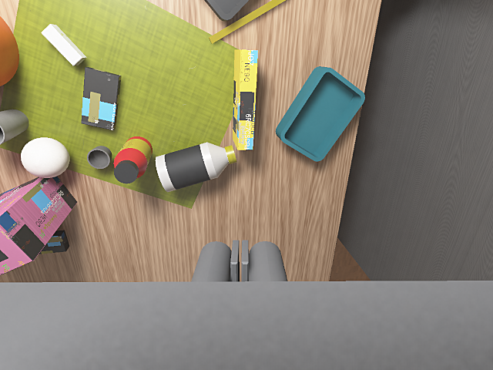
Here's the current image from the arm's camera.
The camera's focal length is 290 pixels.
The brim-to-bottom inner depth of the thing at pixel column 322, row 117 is 2.7cm.
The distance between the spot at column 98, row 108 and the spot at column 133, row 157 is 10.6cm.
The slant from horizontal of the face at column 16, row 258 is 0 deg.
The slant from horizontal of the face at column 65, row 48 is 1 deg.
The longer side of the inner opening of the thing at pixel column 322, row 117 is 12.4cm.
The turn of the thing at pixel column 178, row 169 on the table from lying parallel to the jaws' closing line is 13 deg.
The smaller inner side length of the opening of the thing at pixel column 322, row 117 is 8.2cm.
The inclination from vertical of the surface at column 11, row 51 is 5 deg.
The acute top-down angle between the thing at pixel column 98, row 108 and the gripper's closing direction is 74 deg.
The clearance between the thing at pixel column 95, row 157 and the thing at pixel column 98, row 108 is 3.3cm.
